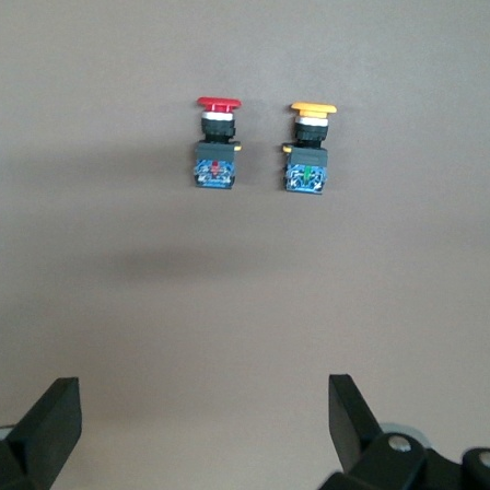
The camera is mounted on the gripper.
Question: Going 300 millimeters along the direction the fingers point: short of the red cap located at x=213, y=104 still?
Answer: no

